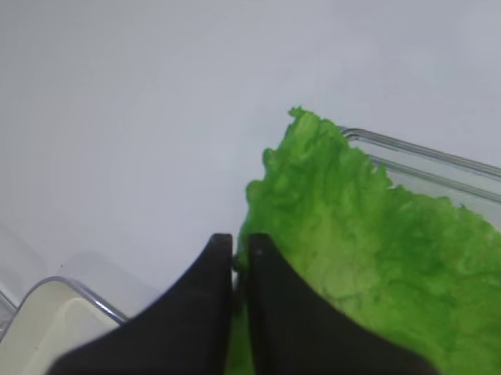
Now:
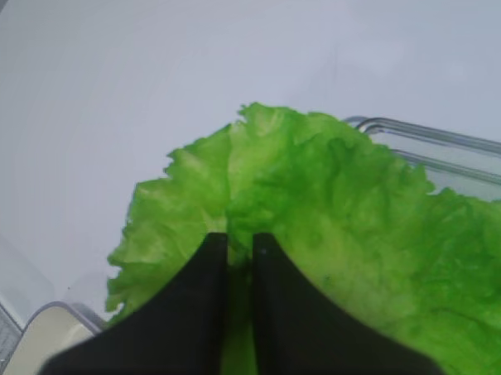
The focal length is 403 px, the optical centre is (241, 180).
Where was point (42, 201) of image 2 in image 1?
[33, 184]
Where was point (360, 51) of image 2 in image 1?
[340, 66]
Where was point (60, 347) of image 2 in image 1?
[55, 318]
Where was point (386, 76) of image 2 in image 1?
[361, 90]
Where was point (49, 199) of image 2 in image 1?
[40, 182]
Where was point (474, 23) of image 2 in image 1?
[435, 51]
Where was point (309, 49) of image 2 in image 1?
[295, 60]
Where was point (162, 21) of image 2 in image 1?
[157, 20]
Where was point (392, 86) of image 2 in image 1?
[365, 99]
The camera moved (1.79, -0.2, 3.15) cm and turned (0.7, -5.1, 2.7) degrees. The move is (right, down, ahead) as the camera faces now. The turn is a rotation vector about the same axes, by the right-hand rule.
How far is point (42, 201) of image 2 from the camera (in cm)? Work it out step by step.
In image 1: (33, 184)
Lens distortion: small
Without the rotation = (33, 184) rotated by (-0.7, 5.1, -2.7) degrees = (77, 197)
Shift in x = 77 - 42 = 35 px
Pixels from centre = 77 - 241 = -164 px
Depth = (focal length * move right - pixels from centre * move ahead) / shift = (403 * 1.79 - (-164) * 3.15) / 35 = (721.37 - (-516.6)) / 35 = 1237.97 / 35 = 35.4 cm
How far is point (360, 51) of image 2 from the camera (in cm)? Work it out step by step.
In image 1: (340, 66)
Lens distortion: small
Without the rotation = (340, 66) rotated by (-0.7, 5.1, -2.7) degrees = (373, 63)
Shift in x = 373 - 360 = 13 px
Pixels from centre = 373 - 241 = 132 px
Depth = (focal length * move right - pixels from centre * move ahead) / shift = (403 * 1.79 - 132 * 3.15) / 13 = (721.37 - 415.8) / 13 = 305.57 / 13 = 23.5 cm
